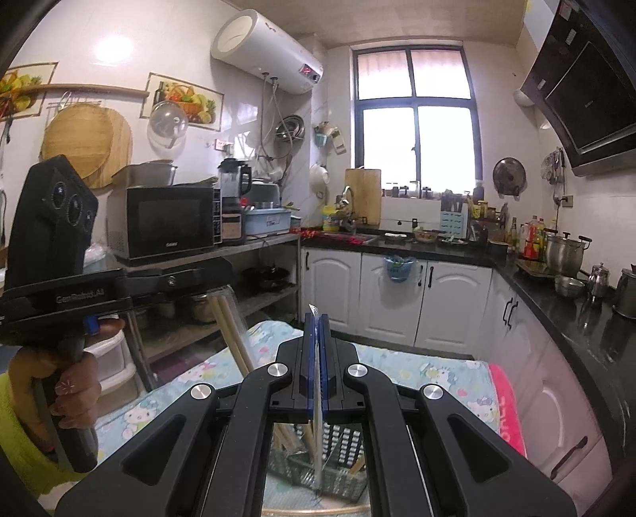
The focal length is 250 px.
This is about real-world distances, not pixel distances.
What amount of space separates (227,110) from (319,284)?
1.34 m

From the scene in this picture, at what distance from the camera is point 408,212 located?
1797mm

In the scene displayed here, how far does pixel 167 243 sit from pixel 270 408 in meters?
0.92

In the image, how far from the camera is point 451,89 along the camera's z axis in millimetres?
1481

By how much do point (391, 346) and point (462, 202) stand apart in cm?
118.0

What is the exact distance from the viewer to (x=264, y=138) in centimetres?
165.1

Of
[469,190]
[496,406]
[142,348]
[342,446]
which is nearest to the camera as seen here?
[342,446]

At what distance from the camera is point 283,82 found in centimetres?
144.6

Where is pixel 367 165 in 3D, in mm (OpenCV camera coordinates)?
(450, -841, 1996)

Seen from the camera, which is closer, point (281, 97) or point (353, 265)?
point (353, 265)

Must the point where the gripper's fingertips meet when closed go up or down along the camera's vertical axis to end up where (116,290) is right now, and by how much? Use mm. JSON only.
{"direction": "up", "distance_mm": 24}

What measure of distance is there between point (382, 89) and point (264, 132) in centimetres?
118.2

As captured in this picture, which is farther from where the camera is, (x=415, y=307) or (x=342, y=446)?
(x=415, y=307)

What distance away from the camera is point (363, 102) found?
1884 millimetres

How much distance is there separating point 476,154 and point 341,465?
6.868 ft

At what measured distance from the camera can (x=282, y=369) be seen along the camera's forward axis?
0.08m

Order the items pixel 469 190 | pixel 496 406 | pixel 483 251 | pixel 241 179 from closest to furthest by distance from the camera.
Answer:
pixel 496 406
pixel 241 179
pixel 483 251
pixel 469 190

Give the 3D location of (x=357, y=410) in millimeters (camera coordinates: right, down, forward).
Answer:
(13, 46, 65)

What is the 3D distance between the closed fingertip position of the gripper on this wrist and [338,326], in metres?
1.58

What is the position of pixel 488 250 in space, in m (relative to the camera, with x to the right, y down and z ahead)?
(1.126, -0.069, 1.306)

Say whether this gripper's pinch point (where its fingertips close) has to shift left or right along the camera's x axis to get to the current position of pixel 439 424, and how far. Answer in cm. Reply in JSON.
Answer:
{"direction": "right", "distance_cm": 3.3}

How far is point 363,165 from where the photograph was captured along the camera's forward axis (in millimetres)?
2013

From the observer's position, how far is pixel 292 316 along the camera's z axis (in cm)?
167.4

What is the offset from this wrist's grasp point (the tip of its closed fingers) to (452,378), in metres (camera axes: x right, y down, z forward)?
(0.343, 0.256, 0.363)

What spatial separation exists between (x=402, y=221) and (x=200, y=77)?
1787mm

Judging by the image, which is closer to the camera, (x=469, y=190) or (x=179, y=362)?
(x=179, y=362)

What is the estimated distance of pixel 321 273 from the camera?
1.62 meters
